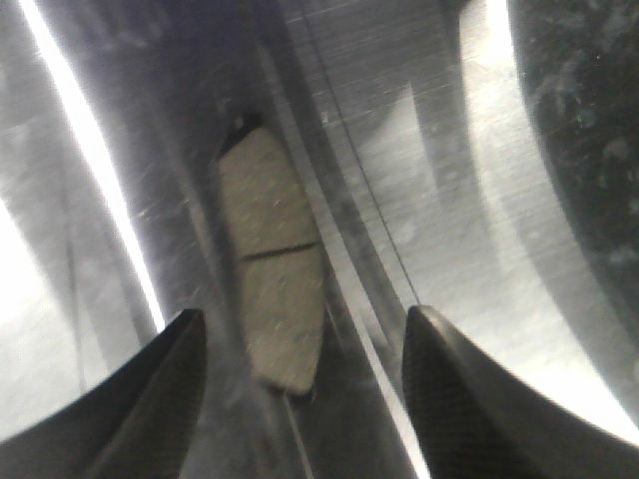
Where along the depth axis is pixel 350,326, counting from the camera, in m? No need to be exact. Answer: That's 0.20 metres.
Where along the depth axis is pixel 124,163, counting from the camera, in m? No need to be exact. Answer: That's 0.21 metres.
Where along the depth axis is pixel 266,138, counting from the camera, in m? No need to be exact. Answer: That's 0.21 metres.
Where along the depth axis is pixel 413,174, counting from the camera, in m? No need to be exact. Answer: That's 0.21 metres.
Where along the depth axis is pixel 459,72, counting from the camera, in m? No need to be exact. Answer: That's 0.22 metres.
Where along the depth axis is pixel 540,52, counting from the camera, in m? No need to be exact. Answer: That's 0.23 metres.
